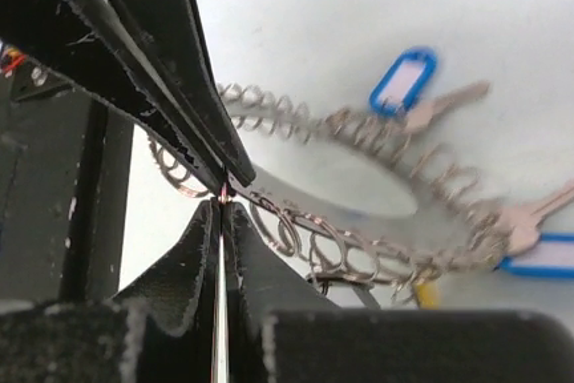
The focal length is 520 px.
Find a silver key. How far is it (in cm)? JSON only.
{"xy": [420, 117], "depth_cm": 27.4}
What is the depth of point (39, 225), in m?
0.351
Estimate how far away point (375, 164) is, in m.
0.273
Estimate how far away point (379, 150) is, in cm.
27.5
